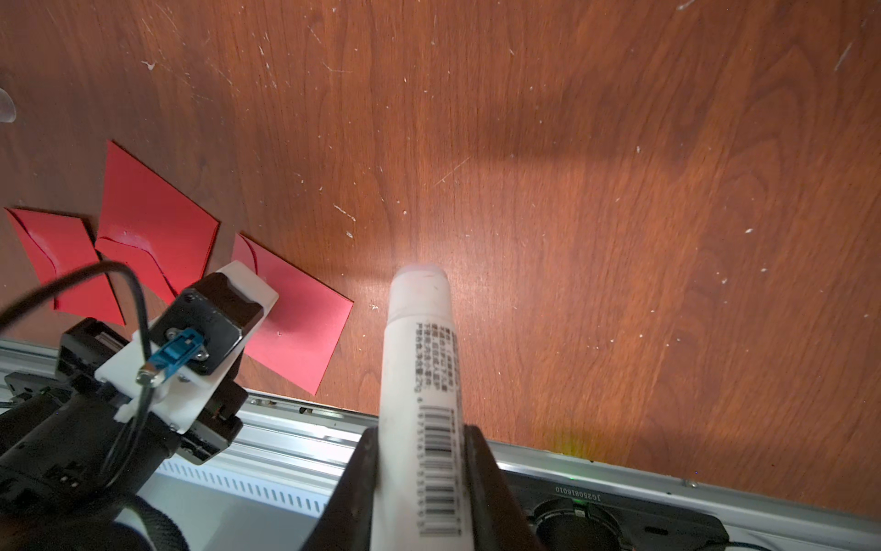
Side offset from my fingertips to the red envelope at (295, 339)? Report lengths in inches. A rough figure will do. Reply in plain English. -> 4 inches to the left, approximately.
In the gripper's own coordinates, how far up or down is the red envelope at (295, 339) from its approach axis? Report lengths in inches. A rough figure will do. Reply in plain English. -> The gripper should go 3 inches down.
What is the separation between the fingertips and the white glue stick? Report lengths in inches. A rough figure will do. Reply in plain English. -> My estimate: 1 inch.
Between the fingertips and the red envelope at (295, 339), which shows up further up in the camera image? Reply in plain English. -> In the camera image, the red envelope at (295, 339) appears further up.
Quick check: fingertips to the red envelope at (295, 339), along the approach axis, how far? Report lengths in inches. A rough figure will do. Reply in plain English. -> I'd say 6 inches.
